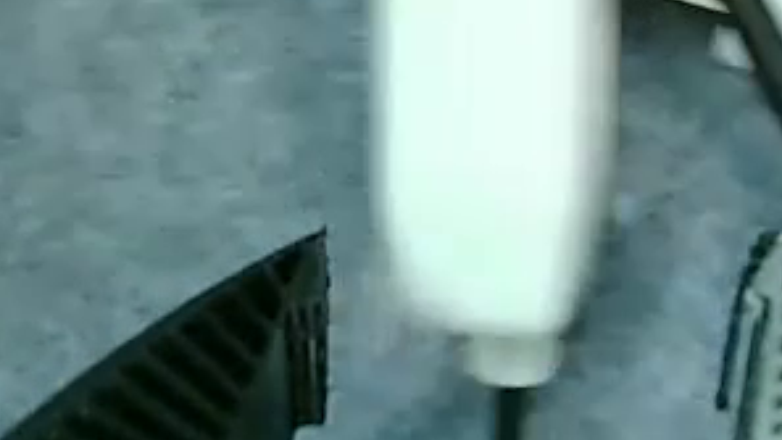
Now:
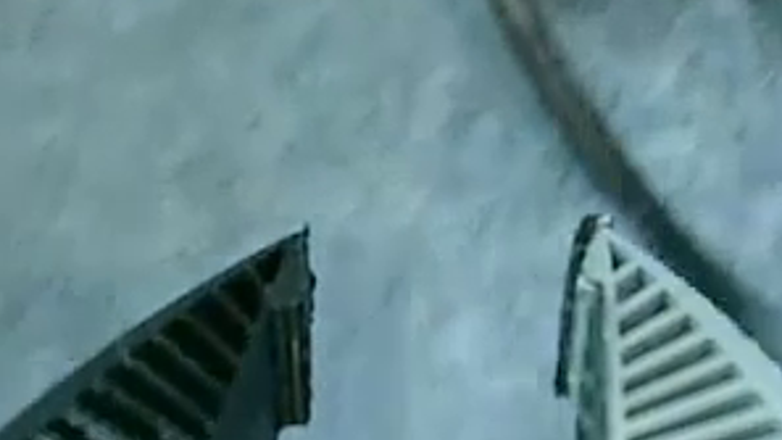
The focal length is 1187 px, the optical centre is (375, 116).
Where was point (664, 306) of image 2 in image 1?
on the gripper
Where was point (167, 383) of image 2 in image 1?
on the gripper
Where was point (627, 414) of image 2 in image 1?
on the gripper
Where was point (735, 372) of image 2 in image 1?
on the gripper
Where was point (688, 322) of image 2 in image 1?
on the gripper
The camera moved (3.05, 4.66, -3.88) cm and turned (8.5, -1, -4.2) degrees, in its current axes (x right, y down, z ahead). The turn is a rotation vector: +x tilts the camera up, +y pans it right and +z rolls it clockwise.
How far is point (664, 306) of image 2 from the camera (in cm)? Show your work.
In image 1: it moves with the camera, so can't triangulate
Depth ~ 11.4 cm
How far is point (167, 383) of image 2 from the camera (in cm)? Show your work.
In image 1: it moves with the camera, so can't triangulate
Depth ~ 10.7 cm
